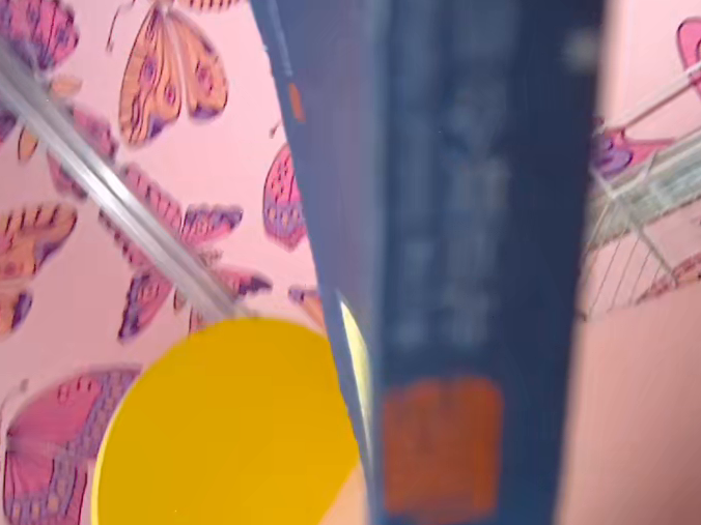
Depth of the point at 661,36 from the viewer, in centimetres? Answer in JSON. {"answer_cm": 43.6}
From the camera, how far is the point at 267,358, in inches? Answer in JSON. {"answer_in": 17.9}
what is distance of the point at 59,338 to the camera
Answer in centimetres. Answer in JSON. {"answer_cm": 79.5}
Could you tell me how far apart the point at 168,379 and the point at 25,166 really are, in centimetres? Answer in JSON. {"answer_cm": 51.8}
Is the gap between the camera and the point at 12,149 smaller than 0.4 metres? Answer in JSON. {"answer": false}
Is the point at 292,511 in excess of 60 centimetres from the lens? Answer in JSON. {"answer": false}
